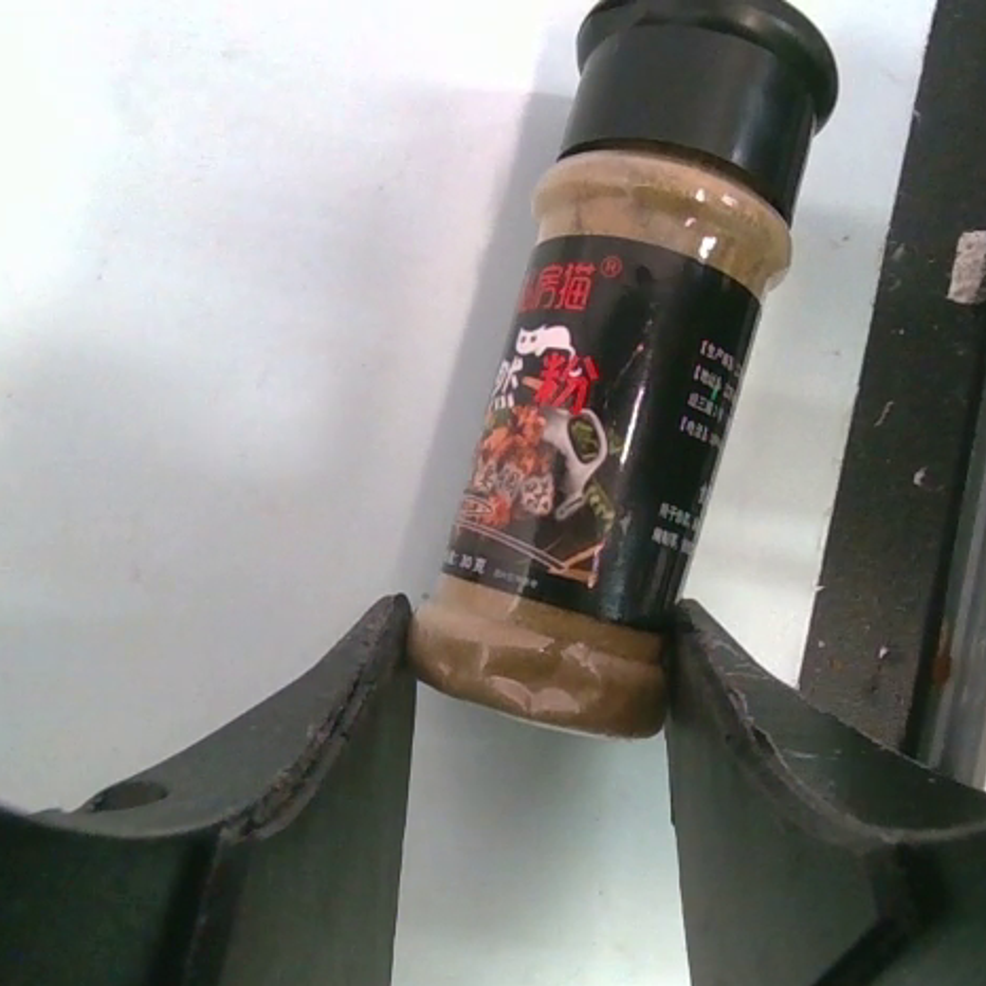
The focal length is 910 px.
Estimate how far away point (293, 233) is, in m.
0.164
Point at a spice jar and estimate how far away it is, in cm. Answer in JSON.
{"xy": [707, 72], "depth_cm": 12.6}
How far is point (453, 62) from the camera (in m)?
0.166
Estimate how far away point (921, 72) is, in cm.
17.4
